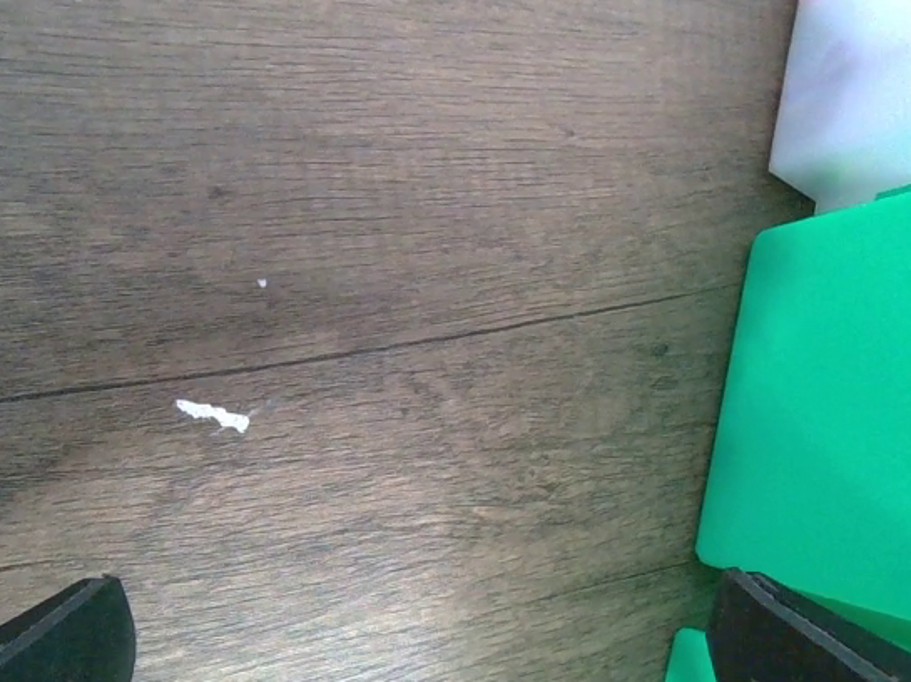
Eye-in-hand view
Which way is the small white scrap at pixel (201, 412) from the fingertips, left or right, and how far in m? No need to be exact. 0.04 to the left
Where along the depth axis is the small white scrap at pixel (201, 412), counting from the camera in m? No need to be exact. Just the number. 0.13
